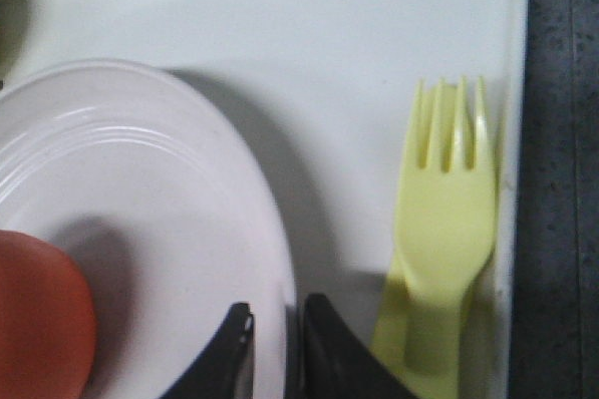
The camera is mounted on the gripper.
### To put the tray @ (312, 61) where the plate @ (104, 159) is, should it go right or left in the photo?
left

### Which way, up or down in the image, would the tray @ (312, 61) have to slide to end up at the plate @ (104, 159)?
down

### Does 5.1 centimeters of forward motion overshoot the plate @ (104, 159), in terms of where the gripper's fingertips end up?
no

